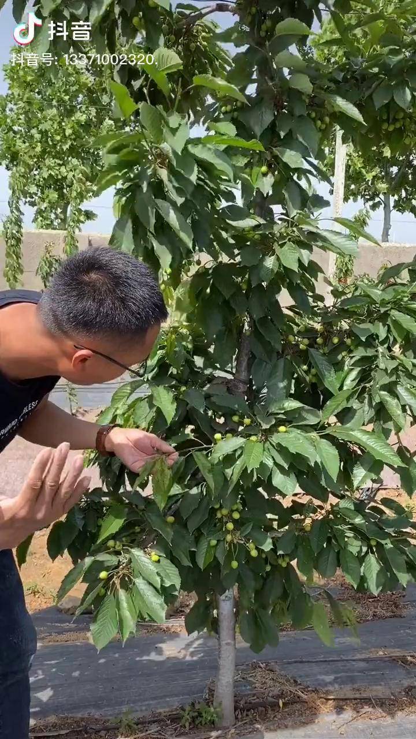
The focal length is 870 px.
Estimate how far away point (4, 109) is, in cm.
530.8
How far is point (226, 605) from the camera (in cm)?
166.6
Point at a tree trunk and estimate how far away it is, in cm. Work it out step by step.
Position in the image: (226, 659)
Opposite edges: (224, 726), (230, 588)
Size in the image = sqrt((230 - 224)**2 + (726 - 588)**2) = 138 px
Actual size ~ 26.9 cm
Depth = focal length * actual size / size in the image = 870 * 26.9 / 138 = 169.6 cm
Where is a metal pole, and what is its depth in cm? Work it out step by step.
Position in the image: (338, 191)
Opposite edges: (331, 279), (340, 129)
Size in the image = sqrt((340 - 331)**2 + (279 - 129)**2) = 150 px
Actual size ~ 81.2 cm
Depth = focal length * actual size / size in the image = 870 * 81.2 / 150 = 471.0 cm
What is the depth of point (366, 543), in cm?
147.4
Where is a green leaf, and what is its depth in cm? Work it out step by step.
Position in the image: (369, 444)
Opposite edges: (328, 429), (405, 465)
Size in the image = sqrt((405 - 328)**2 + (465 - 429)**2) = 85 px
Actual size ~ 13.0 cm
Depth = focal length * actual size / size in the image = 870 * 13.0 / 85 = 133.1 cm
